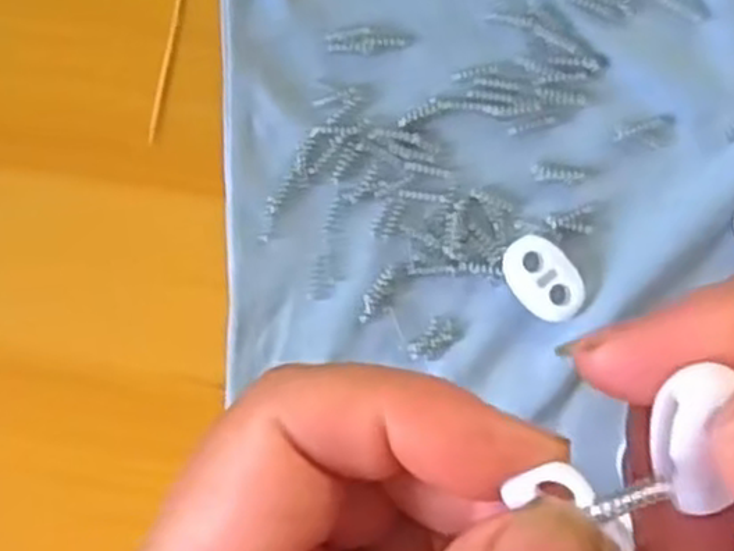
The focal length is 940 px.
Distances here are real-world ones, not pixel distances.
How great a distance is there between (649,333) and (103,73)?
157mm

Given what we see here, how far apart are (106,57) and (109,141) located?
22mm

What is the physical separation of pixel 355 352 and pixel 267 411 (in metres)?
0.10

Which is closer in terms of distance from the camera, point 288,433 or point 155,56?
point 288,433

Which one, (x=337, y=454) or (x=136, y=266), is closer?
(x=337, y=454)

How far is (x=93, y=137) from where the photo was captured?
0.772 ft

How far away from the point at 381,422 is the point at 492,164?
11.9 cm

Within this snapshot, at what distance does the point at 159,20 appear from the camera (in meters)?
0.24

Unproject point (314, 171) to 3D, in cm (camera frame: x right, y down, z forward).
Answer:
(-1.3, -2.7, 23.9)

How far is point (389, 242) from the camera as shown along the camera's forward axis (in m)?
0.24

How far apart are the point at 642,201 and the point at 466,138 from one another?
0.150ft

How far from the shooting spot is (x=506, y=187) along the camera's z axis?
242 millimetres

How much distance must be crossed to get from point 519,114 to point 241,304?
0.280ft

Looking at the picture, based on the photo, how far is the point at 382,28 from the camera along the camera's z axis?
0.24m

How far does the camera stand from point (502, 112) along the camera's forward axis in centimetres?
24.1

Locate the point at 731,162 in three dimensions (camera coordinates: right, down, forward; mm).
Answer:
(89, -29, 243)

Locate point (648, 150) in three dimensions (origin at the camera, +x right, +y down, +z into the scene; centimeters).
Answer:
(6.9, -3.2, 24.3)

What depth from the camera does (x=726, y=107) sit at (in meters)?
0.24

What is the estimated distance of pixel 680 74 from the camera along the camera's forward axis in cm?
24.2

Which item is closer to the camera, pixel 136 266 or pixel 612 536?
pixel 612 536

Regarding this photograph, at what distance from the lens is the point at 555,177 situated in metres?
0.24
